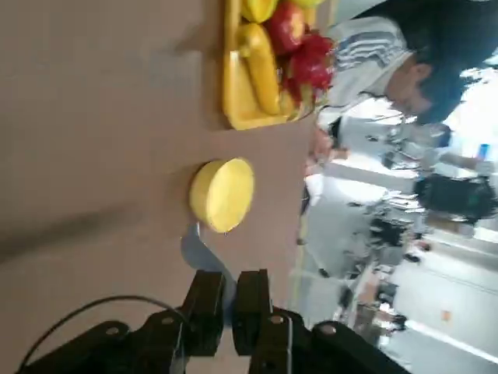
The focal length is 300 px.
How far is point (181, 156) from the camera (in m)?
0.434
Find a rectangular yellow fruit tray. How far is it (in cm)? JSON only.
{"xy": [234, 89], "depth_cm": 44.8}
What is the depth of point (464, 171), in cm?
209.1
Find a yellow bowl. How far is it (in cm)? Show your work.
Pixel: (222, 190)
Endpoints: (222, 160), (222, 232)
Size in pixels = 232 - 160 = 72 px
Real size ≈ 11.3 cm
Depth = focal length · real size / size in pixels = 300 · 11.3 / 72 = 47.1 cm
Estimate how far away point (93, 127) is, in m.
0.317
